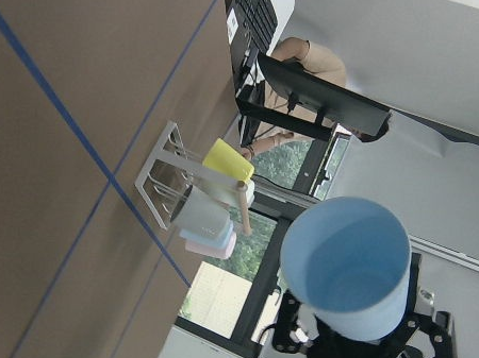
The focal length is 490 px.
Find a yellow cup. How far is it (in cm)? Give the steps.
Pixel: (221, 158)
Edges: (210, 150), (249, 178)
Span in pixels = sqrt((249 - 210)^2 + (178 - 150)^2) = 48 px
Actual span: about 8.2 cm
Distance = focal length * actual span / span in pixels = 490 * 8.2 / 48 = 83.7 cm
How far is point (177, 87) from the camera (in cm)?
84.2
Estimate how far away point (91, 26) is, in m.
0.555
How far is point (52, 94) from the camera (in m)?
0.536
